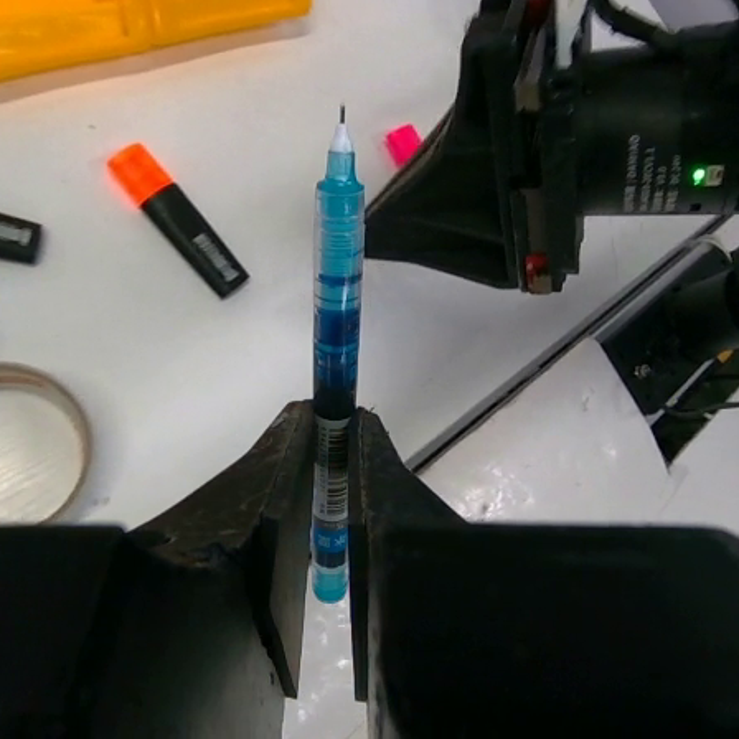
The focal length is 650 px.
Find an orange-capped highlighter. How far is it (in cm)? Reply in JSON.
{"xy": [144, 178], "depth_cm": 38.3}
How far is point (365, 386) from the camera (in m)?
0.424
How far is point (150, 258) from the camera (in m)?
0.387
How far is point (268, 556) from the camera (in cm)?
6.5
